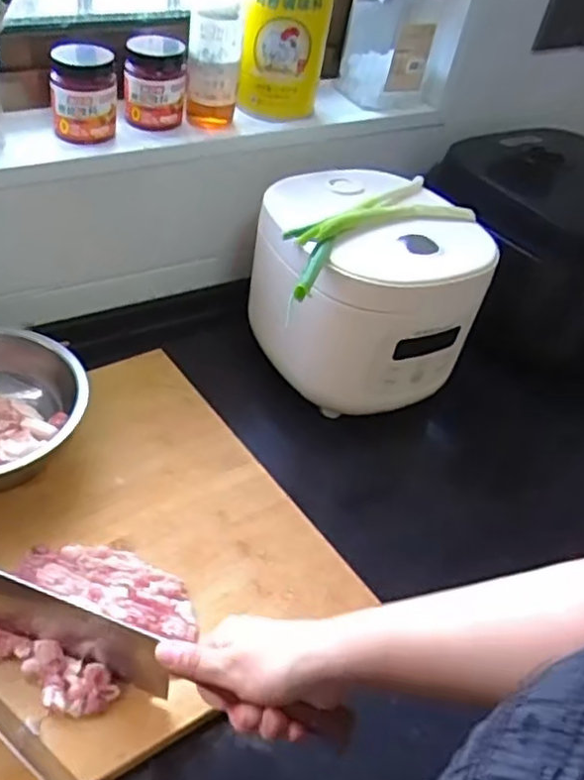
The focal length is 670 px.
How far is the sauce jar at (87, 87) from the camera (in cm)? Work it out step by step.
Endpoints: (83, 43), (86, 145)
Physical span ≈ 11.1 cm
Apparent span = sqrt((86 - 83)^2 + (145 - 43)^2) = 102 px
Depth = focal length * physical span / apparent span = 670 * 11.1 / 102 = 72.9 cm
